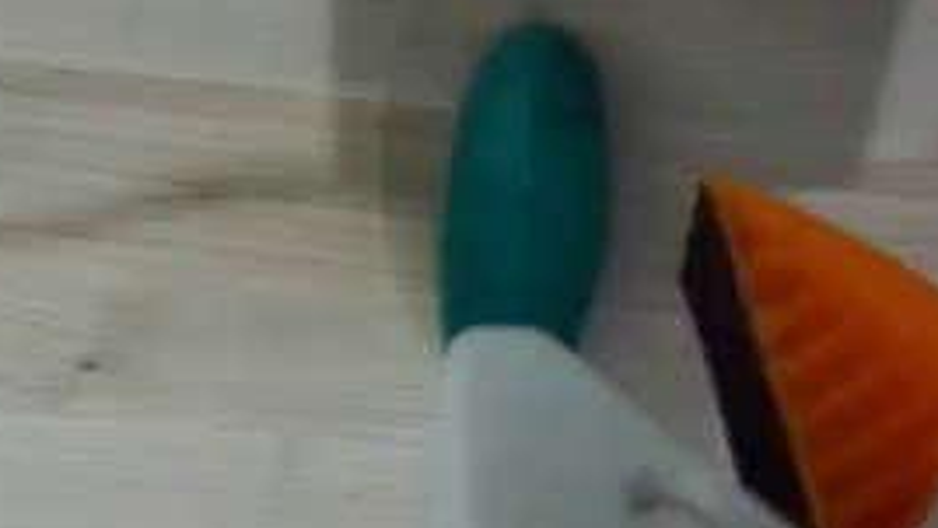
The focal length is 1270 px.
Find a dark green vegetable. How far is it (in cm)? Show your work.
Pixel: (526, 173)
Edge pixels: (446, 183), (610, 183)
Apparent size = 610 - 446 = 164 px
True size ≈ 3.0 cm
Distance = focal length × true size / apparent size = 1270 × 3.0 / 164 = 23.2 cm
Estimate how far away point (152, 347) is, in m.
0.274
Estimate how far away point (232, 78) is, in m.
0.248
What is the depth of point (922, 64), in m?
0.249
